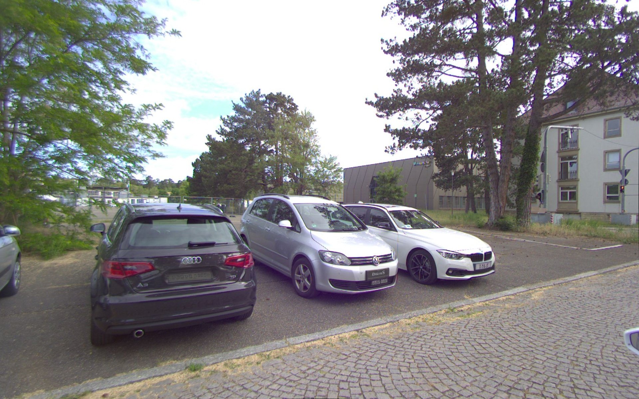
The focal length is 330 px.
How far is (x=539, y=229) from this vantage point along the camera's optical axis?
16429 mm

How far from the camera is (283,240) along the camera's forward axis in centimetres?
593

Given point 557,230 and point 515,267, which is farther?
point 557,230

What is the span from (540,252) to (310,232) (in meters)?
8.26

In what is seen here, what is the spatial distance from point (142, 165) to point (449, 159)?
39.2 meters

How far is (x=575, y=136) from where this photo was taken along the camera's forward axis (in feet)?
128

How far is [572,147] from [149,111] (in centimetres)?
4650

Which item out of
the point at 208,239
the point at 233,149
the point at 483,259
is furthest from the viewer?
the point at 233,149

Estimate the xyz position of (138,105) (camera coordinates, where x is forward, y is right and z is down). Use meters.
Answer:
(8.26, -4.62, -2.33)

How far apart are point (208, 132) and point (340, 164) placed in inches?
759

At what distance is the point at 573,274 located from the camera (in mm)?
7464

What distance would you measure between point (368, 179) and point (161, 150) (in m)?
61.1

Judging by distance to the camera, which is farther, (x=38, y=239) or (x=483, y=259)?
(x=38, y=239)

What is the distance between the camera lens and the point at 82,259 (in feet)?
22.8

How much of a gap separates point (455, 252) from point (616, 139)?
1680 inches

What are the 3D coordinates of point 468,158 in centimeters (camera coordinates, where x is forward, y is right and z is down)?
(4017, 1798, -511)

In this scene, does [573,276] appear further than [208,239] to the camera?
Yes

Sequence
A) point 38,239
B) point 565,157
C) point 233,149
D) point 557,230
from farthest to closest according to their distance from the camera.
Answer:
point 233,149, point 565,157, point 557,230, point 38,239

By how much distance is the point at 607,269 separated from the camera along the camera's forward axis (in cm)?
821

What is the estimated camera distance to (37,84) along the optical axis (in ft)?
19.8

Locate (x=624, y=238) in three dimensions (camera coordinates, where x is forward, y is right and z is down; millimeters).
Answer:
(13428, 12400, 1448)

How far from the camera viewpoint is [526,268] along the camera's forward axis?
25.3 feet

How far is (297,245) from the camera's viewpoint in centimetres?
544
